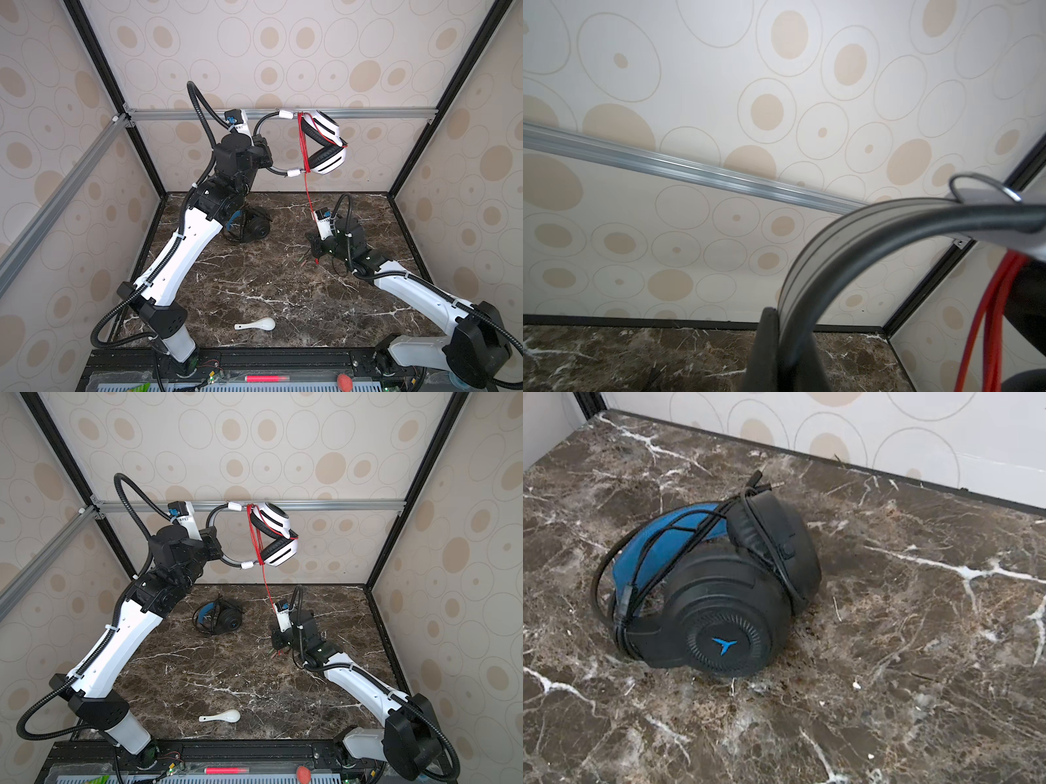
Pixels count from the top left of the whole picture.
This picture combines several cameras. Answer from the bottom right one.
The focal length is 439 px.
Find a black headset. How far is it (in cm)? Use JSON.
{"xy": [716, 599], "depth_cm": 30.7}
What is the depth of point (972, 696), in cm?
33.2
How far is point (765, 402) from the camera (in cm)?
55.9
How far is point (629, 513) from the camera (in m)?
0.530
